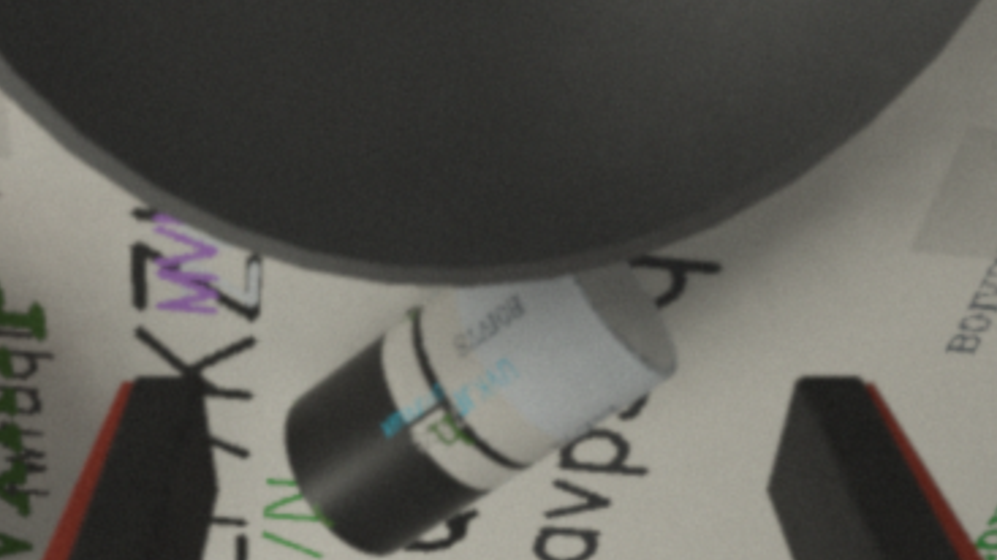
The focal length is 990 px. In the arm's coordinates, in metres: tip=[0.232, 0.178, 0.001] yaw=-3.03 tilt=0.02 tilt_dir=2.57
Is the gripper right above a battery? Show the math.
Battery: at (471, 400)
Where the gripper would land: (489, 370)
Gap right in the picture ≈ -0.003 m
Gap up in the picture ≈ -0.006 m
Picture right, in the arm's axes = (cos(yaw), sin(yaw)) = (cos(-3.03), sin(-3.03)) = (-0.994, -0.111)
Picture up, in the arm's axes = (-sin(yaw), cos(yaw)) = (0.111, -0.994)
Move = gap right × picture right + gap up × picture up = -0.003 × (-0.994, -0.111) + (-0.006) × (0.111, -0.994) = (0.002, 0.006) m
Target = tip + move = (0.232, 0.178) + (0.002, 0.006) = (0.234, 0.184) m
Distance to move = √(0.002² + 0.006²) = 0.006 m
Lined up (within 0.02 m)? 0.006 < 0.02, so yes
